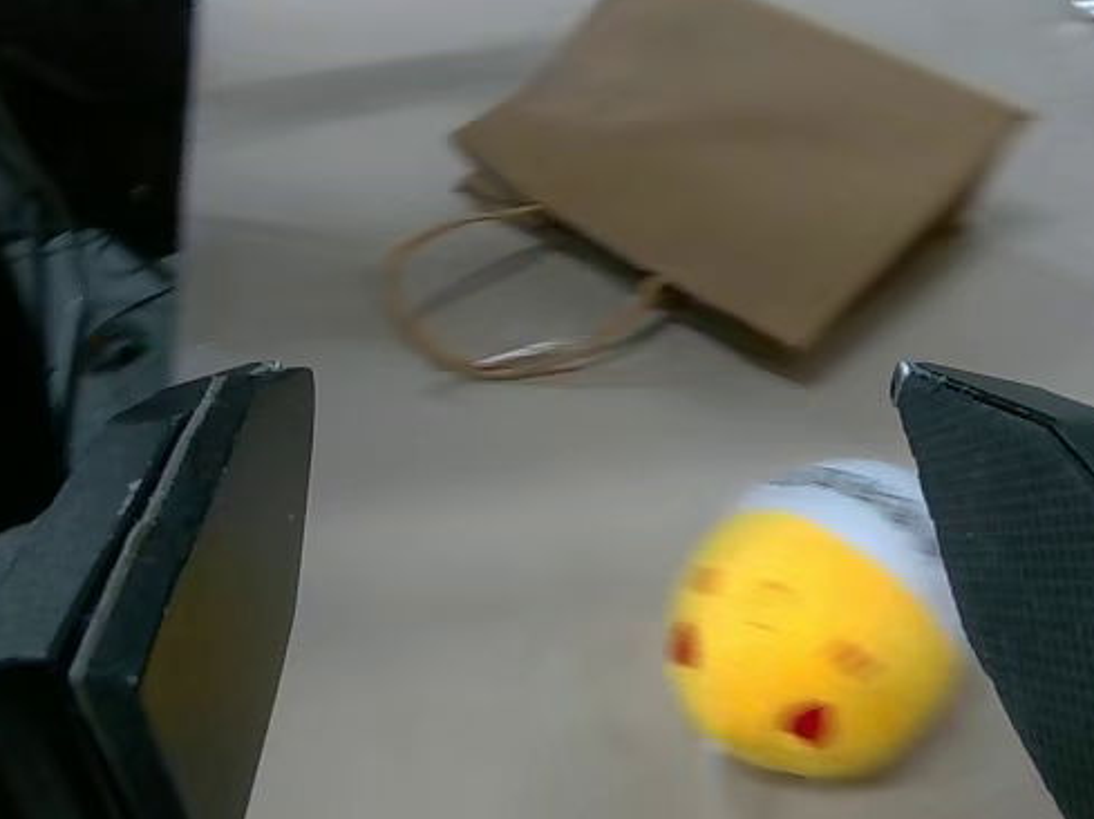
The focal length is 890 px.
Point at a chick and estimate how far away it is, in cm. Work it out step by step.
Position in the image: (813, 625)
Endpoints: (765, 484), (853, 778)
Size in pixels = √((853 − 765)² + (778 − 484)²) = 307 px
Actual size ≈ 6.7 cm
Depth = focal length × actual size / size in pixels = 890 × 6.7 / 307 = 19.4 cm
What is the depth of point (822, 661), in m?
0.184
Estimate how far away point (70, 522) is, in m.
0.064
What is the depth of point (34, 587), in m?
0.059
